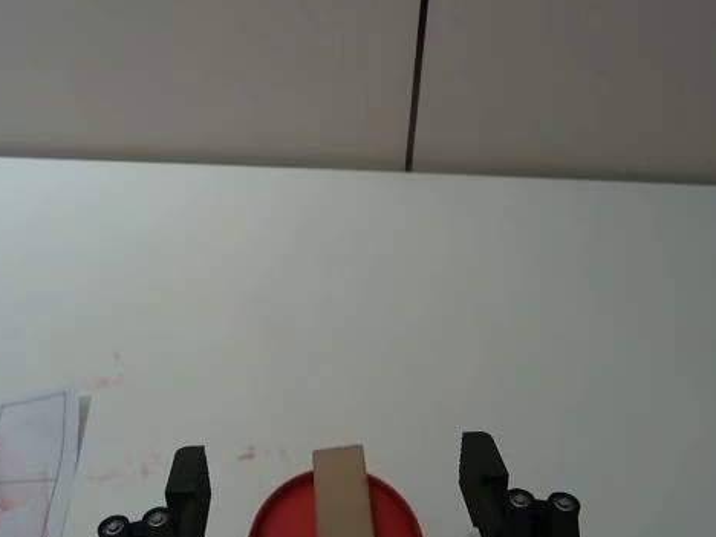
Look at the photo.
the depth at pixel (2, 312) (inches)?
11.7 inches
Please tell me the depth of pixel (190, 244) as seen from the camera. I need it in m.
0.335 meters
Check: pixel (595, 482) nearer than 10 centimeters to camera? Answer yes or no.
no
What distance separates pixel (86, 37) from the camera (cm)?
35.4 centimeters
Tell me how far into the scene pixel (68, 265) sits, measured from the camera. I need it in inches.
12.6 inches
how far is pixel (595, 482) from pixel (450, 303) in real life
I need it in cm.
10.7 centimeters
